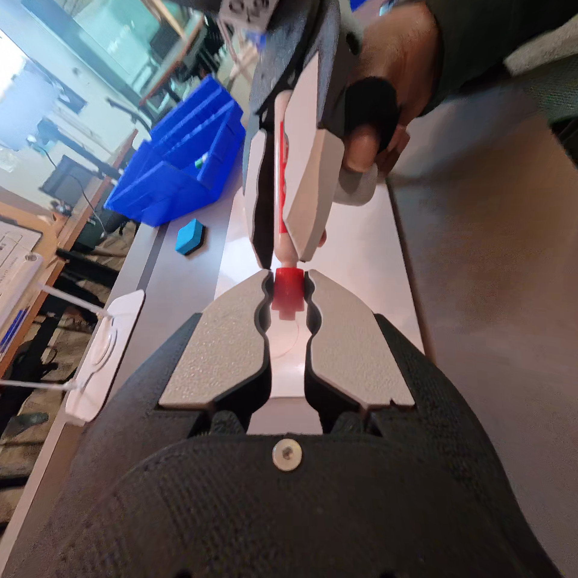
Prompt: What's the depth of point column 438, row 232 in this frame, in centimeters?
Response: 18cm

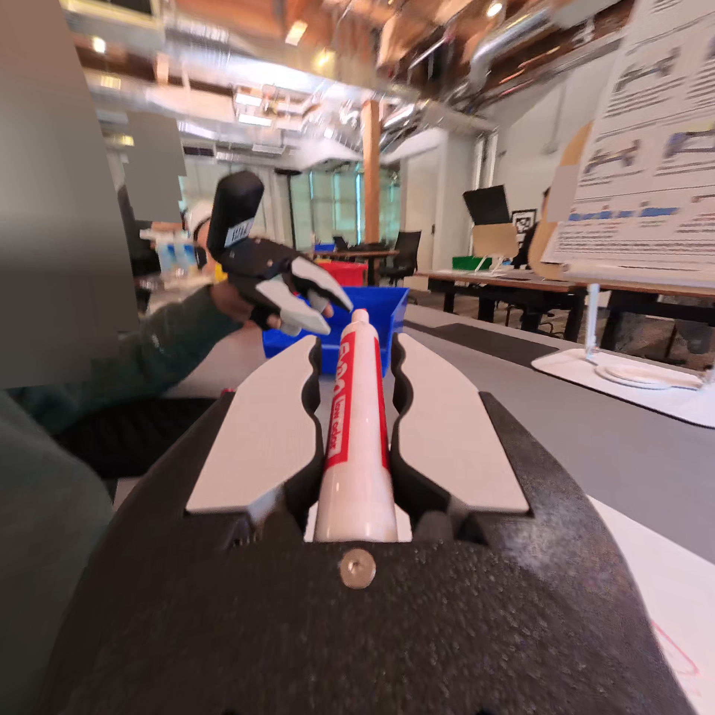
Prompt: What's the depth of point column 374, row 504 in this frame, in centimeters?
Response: 6cm

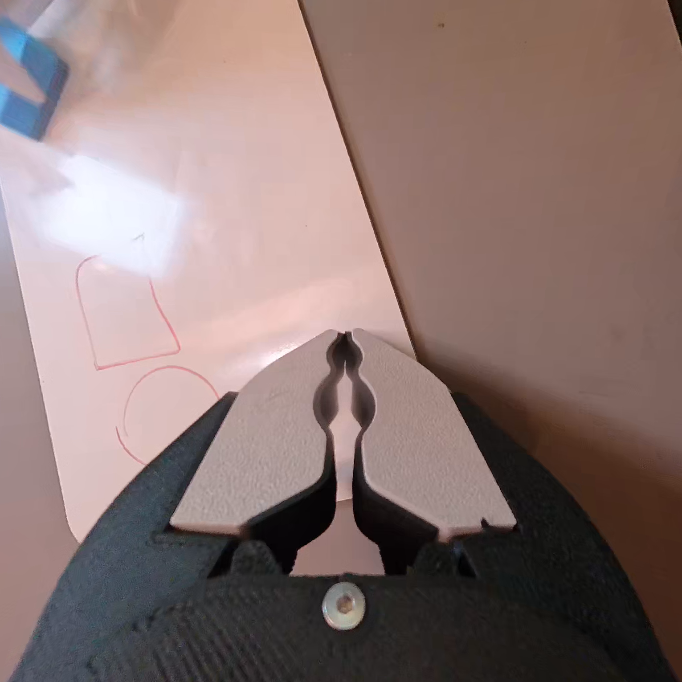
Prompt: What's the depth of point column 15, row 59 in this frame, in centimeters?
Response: 20cm

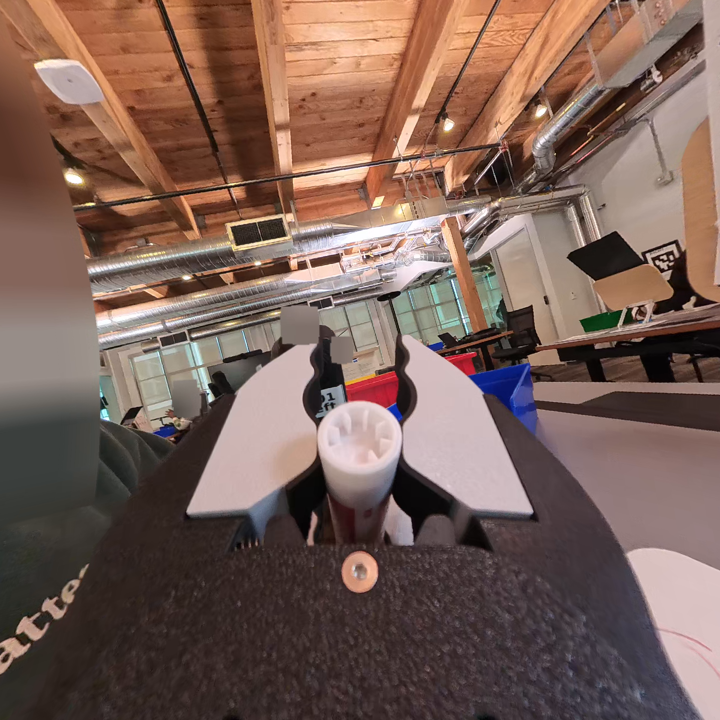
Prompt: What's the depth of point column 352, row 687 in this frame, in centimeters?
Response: 4cm

